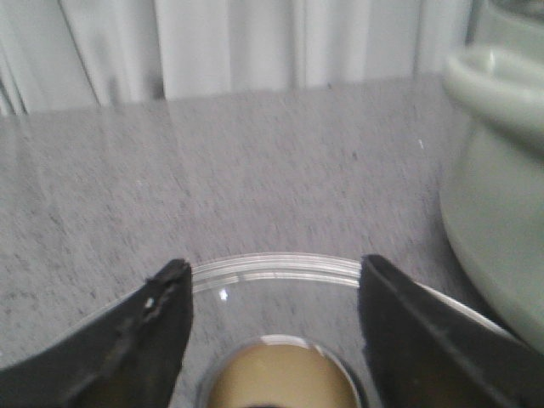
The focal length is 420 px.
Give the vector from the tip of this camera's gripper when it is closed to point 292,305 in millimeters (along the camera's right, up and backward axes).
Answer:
(11, -29, -103)

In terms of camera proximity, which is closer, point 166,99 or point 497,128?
point 497,128

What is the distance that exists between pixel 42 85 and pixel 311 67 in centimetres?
31.4

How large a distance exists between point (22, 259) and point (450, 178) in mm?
251

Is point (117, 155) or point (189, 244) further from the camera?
point (117, 155)

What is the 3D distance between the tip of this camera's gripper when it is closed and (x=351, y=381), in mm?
31

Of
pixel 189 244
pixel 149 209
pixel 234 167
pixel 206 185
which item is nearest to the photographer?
pixel 189 244

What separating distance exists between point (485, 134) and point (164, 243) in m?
0.192

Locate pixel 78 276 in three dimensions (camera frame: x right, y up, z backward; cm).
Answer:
(-11.2, -5.2, -24.3)

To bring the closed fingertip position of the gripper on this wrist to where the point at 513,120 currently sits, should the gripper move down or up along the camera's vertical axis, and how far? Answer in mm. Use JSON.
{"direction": "up", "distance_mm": 52}

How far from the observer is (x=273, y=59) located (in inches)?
20.51

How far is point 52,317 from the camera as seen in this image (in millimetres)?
217

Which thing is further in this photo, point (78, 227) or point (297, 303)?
point (78, 227)

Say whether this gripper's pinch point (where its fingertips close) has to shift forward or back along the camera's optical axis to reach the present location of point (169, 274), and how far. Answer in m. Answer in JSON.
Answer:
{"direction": "back", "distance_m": 0.018}

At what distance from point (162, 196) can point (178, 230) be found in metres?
0.048

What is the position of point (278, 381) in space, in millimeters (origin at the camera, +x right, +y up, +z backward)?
(2, -54, -116)

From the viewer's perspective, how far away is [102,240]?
27.2cm

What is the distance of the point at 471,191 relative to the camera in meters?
0.187

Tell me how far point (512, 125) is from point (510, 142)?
0.039 meters

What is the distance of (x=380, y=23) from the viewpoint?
514mm

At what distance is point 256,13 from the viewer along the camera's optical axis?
1.603 ft

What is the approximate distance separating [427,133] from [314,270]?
233 millimetres

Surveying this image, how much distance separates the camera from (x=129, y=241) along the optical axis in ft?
0.888

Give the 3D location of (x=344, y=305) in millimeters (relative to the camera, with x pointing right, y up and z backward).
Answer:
(38, -62, -219)

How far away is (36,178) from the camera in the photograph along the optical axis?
348 millimetres

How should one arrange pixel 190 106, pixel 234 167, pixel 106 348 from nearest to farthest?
pixel 106 348 < pixel 234 167 < pixel 190 106

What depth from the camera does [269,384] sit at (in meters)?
0.116
